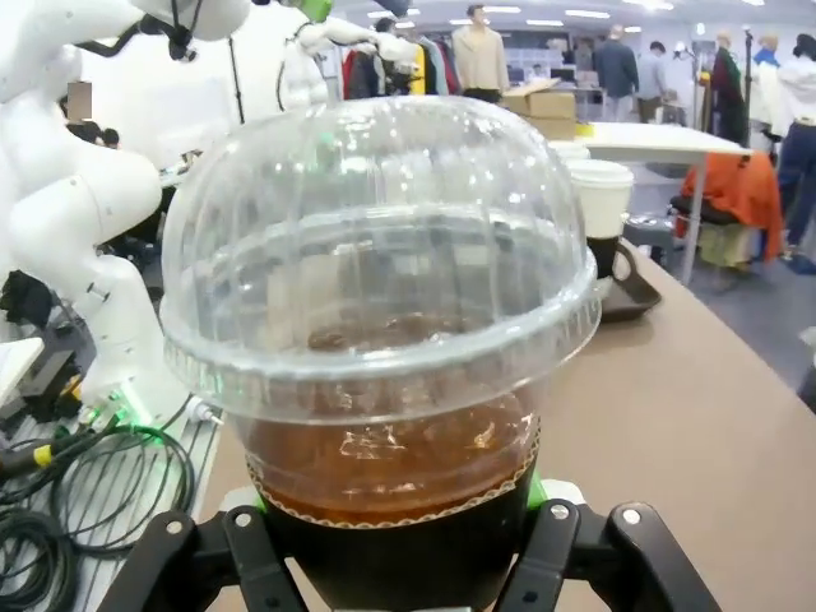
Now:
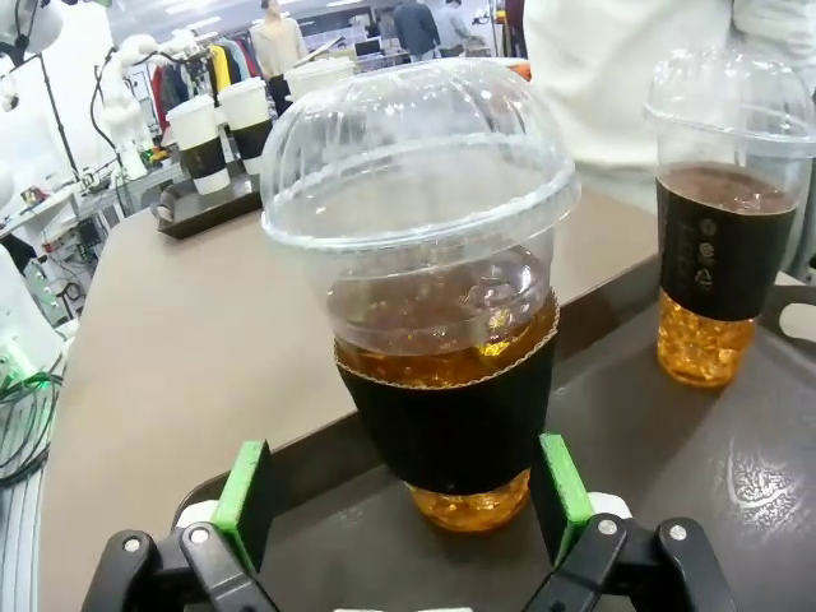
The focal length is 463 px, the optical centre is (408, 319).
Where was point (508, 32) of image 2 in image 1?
[709, 98]
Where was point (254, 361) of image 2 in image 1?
out of view
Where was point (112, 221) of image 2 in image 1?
hidden
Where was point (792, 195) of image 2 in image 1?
out of view
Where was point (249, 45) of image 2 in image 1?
[449, 50]
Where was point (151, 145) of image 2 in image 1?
hidden
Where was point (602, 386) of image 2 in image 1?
out of view
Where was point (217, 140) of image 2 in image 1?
hidden
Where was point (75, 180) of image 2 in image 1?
hidden
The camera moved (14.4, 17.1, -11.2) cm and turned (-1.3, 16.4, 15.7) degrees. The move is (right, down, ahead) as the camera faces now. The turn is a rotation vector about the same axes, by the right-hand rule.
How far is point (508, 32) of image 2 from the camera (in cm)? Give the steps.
In image 1: (709, 98)
Lens distortion: too large to triangulate
Depth ≈ 419.6 cm
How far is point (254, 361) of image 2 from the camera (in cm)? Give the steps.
In image 1: out of view, so can't triangulate
Depth ≈ 33.0 cm
